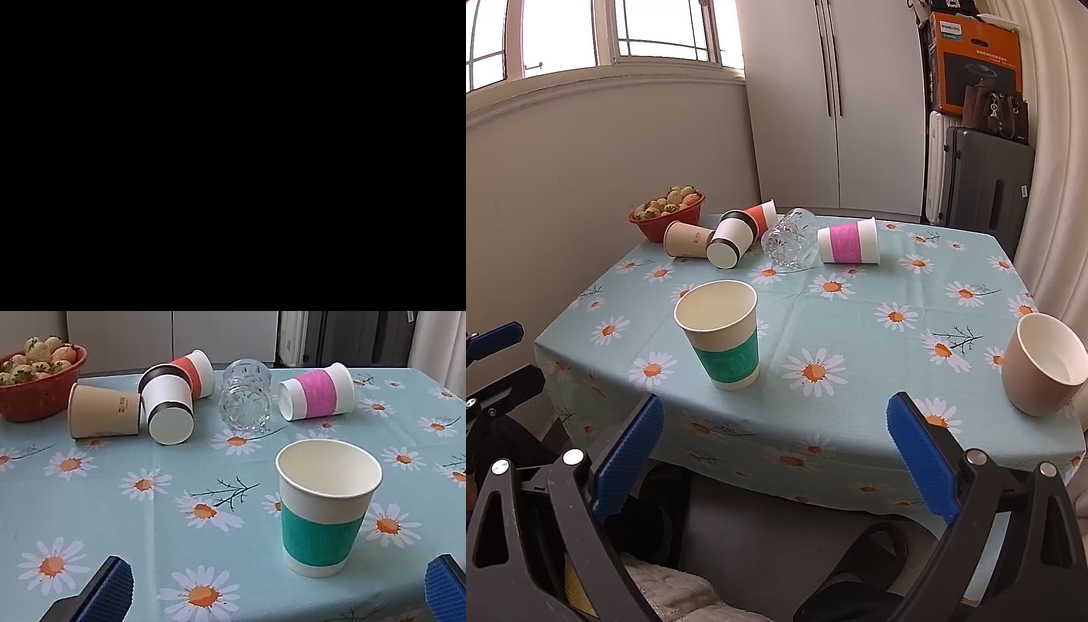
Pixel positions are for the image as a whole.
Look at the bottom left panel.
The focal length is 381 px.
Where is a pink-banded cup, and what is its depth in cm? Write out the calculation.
Location: (316, 400)
Edge pixels: (309, 371), (321, 417)
Apparent size = sqrt((321 - 309)^2 + (417 - 371)^2) = 48 px
True size: about 6.5 cm
Depth = focal length * true size / apparent size = 381 * 6.5 / 48 = 51.6 cm
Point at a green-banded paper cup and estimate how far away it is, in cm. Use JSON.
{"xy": [325, 506], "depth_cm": 24.2}
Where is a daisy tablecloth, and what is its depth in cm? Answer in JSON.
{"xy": [133, 530], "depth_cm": 31.6}
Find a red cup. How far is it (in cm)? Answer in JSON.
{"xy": [193, 370], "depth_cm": 50.6}
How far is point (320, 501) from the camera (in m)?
0.240
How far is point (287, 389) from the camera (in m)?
0.487
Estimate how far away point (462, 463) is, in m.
0.460
